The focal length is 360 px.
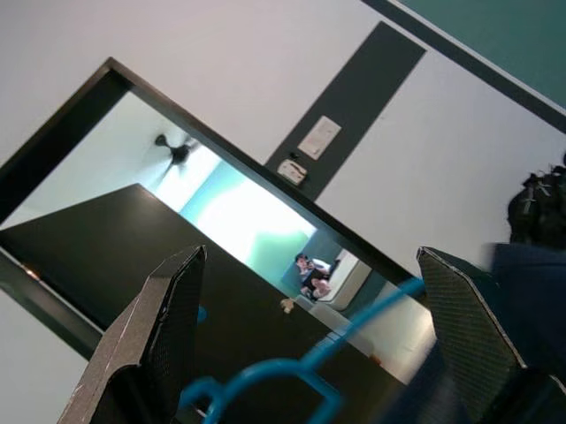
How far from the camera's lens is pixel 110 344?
0.238ft

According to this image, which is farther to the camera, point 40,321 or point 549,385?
point 40,321

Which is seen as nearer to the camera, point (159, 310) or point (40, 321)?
point (159, 310)

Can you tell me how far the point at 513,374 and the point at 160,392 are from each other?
0.069 meters

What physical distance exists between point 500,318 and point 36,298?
1275 millimetres

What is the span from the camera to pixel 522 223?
0.953 m

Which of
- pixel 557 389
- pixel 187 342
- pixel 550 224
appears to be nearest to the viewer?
pixel 557 389

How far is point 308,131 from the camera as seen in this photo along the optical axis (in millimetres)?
1174

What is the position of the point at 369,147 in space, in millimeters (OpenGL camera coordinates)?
(288, 196, -1153)

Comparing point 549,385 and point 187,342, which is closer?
point 549,385

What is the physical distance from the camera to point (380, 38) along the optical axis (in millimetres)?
1256

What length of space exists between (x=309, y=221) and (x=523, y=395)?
1.150 metres

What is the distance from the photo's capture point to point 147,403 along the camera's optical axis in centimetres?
7.1

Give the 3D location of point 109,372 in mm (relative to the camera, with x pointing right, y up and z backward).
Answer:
(-31, -30, -64)

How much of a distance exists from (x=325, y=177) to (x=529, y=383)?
1.085 m

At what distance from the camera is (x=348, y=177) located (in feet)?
3.719

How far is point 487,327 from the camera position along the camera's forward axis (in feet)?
0.248

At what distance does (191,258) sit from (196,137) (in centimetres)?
117.9

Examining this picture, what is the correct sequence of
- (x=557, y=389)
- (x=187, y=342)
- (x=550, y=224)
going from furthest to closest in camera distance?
(x=550, y=224) > (x=187, y=342) > (x=557, y=389)

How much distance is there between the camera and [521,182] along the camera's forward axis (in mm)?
1103

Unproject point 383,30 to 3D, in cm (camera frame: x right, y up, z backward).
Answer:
(36.9, 63.6, -126.4)

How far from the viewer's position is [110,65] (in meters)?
1.226

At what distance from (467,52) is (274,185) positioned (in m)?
0.823
